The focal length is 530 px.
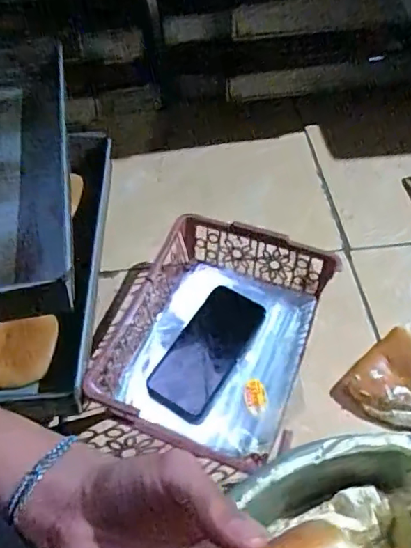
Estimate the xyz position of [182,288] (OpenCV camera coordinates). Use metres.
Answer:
(-0.031, 0.018, 0.713)

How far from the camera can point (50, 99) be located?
2.412 ft

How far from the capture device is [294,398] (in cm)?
65.1

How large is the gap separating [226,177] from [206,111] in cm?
21.9

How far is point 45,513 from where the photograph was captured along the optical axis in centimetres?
30.5

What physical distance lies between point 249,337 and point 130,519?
412 millimetres

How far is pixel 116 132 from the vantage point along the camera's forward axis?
105.7 centimetres

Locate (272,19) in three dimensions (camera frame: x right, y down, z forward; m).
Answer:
(0.109, -0.413, 0.837)

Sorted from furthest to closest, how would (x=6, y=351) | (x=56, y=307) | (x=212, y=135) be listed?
(x=212, y=135), (x=6, y=351), (x=56, y=307)

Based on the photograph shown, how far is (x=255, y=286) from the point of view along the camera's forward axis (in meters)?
0.738

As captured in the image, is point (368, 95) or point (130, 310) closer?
point (130, 310)

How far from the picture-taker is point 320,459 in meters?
0.439

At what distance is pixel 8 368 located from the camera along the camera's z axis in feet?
2.034

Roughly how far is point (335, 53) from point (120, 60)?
0.384 metres

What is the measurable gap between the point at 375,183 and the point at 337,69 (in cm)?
22.8

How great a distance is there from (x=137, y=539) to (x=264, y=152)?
744 millimetres

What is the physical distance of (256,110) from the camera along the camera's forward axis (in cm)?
101.9

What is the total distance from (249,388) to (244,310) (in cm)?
10.3

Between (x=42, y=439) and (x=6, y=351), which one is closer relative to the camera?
(x=42, y=439)

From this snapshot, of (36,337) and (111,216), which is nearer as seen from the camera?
(36,337)

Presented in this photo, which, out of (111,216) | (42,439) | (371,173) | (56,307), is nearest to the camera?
(42,439)

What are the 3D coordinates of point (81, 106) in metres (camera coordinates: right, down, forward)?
(-0.226, -0.306, 0.955)

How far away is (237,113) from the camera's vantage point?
1026mm
